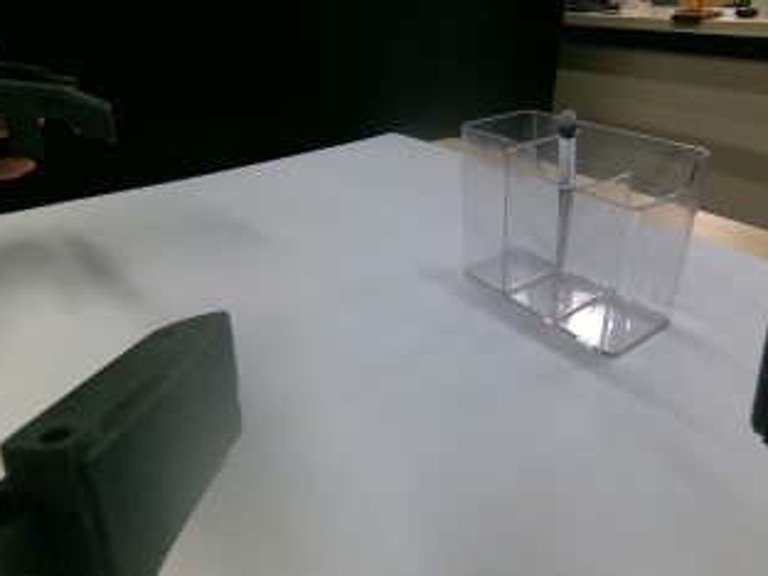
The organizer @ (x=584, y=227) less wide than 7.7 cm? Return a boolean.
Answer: false
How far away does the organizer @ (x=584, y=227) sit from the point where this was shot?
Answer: roughly 10 in
